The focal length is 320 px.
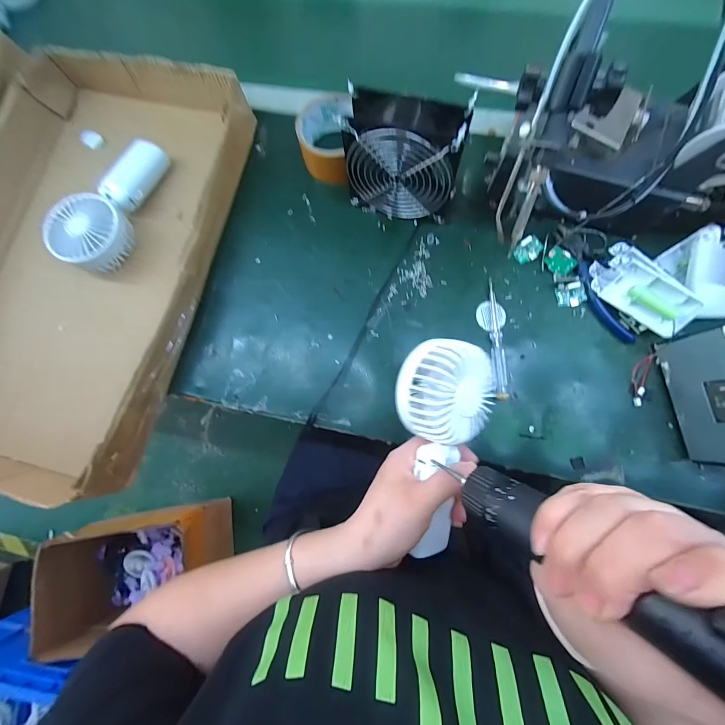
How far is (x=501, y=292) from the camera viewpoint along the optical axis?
38.0 centimetres

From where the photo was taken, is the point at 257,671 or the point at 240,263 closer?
the point at 257,671

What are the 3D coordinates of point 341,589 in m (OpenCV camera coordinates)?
(-0.014, 0.158, 0.225)

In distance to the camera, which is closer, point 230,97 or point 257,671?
point 257,671

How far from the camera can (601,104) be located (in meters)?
0.237

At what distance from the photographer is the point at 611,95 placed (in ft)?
0.755

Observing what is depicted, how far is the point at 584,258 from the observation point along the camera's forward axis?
372 mm

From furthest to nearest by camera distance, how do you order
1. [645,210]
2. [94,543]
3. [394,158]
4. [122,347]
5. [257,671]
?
[94,543], [122,347], [645,210], [394,158], [257,671]

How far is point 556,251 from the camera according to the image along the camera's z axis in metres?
0.370

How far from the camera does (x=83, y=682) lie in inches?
8.75

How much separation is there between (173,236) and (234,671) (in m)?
0.468

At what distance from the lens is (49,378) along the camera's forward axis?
431mm

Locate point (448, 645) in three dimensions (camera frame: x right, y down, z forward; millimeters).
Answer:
(55, 181, 207)

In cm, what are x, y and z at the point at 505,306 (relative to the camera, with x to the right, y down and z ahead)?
(16.7, -6.5, 37.9)

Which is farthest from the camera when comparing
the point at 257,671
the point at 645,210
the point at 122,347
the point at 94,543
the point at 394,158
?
the point at 94,543

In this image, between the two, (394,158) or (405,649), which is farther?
(394,158)

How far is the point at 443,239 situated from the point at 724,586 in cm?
37.0

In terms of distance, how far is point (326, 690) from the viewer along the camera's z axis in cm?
17.4

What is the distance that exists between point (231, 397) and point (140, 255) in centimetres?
23.8

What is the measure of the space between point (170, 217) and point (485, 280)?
1.369 ft

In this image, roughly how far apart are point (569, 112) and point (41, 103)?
639mm

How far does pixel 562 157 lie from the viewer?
0.333 m

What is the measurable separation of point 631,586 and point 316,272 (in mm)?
378
